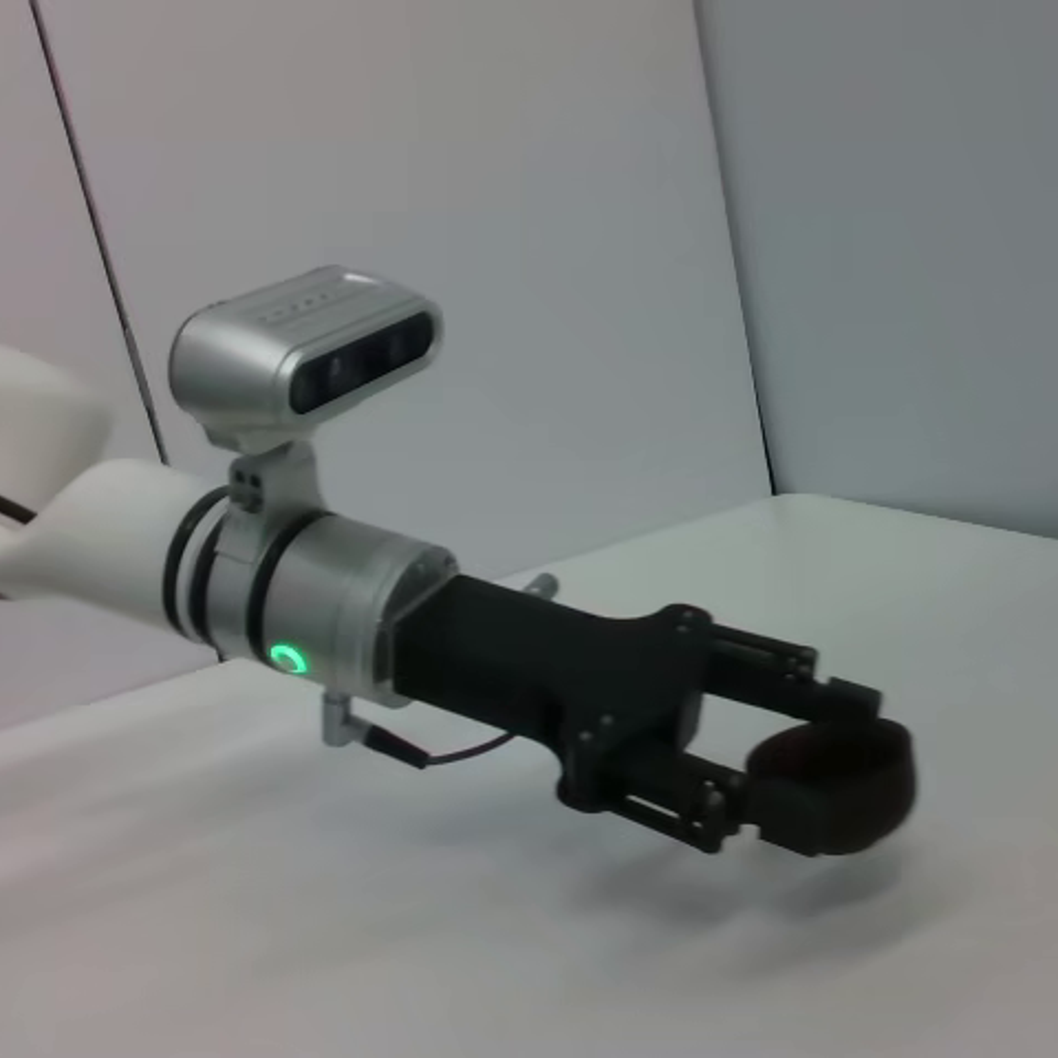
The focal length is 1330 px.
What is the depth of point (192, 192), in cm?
77.0
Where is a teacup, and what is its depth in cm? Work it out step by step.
Pixel: (838, 796)
Opposite edges: (746, 794), (916, 783)
Apparent span = sqrt((916 - 746)**2 + (794 - 783)**2) = 170 px
Real span ~ 5.3 cm
Depth = focal length * real span / apparent span = 1330 * 5.3 / 170 = 41.5 cm
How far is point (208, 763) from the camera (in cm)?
64.7
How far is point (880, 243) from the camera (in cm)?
80.9
